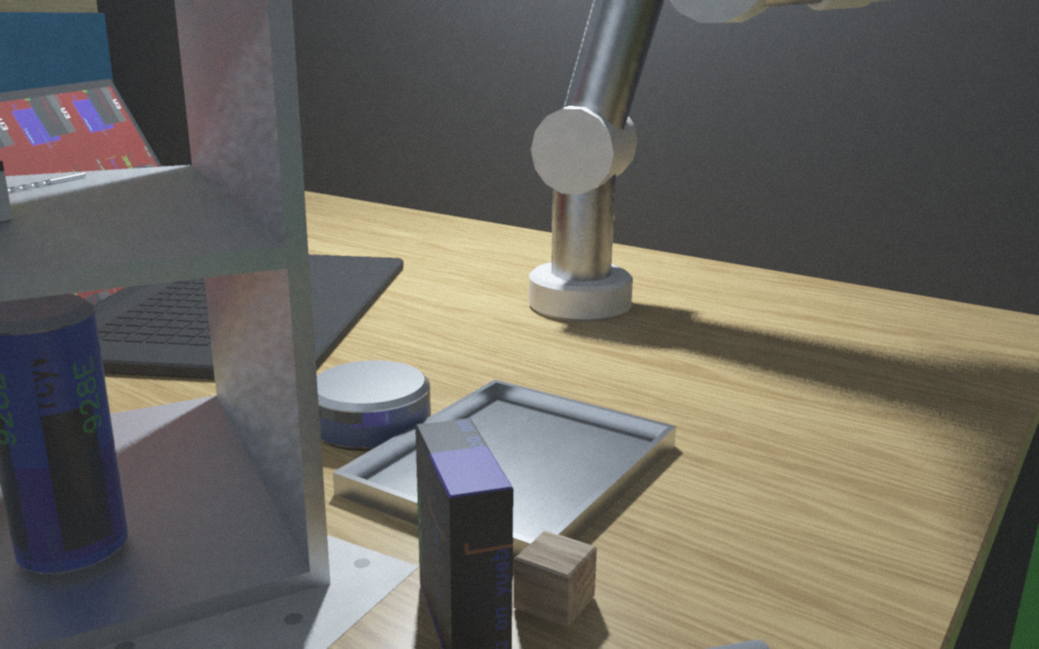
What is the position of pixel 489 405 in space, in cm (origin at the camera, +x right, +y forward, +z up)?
(-2.2, 66.9, -6.0)

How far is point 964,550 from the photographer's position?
49.9cm

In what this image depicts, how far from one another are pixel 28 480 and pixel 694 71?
2.727 feet

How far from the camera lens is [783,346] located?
803 millimetres

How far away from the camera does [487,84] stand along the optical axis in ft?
3.958

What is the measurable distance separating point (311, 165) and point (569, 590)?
114.5cm

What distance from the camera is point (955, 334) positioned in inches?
33.06

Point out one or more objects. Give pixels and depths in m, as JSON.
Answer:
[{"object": "block", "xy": [554, 578], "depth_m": 0.426}, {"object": "tray", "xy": [536, 453], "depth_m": 0.596}]

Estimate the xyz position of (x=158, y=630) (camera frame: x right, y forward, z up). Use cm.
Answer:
(-17.0, 42.6, -14.5)

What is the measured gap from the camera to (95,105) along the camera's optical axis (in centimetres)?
95.4

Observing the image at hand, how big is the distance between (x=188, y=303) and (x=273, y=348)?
1.462 ft

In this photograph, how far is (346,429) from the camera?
0.595m

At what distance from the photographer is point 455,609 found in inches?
15.24

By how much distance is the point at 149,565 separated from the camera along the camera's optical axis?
1.504ft

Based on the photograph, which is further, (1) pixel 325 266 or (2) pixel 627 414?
(1) pixel 325 266

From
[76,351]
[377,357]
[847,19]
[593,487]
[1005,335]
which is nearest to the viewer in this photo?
[76,351]

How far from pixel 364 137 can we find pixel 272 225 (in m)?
0.980
